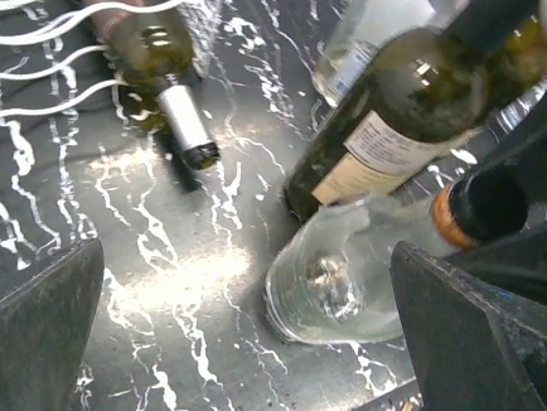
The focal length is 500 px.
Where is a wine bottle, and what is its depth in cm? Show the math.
Position in the image: (431, 86)
Edges: (388, 44), (457, 135)
Span in pixels = sqrt((457 - 388)^2 + (135 - 44)^2) = 114 px
Physical span ≈ 6.9 cm
Distance = focal length * physical span / span in pixels = 500 * 6.9 / 114 = 30.3 cm
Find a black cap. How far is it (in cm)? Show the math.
Position in the image: (487, 202)
Edges: (452, 217), (524, 193)
Span in pixels = sqrt((524 - 452)^2 + (217 - 193)^2) = 76 px
Physical span ≈ 3.0 cm
Distance = focal length * physical span / span in pixels = 500 * 3.0 / 76 = 19.7 cm
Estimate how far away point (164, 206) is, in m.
0.43
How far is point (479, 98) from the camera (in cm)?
28.7
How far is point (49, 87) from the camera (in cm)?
44.8
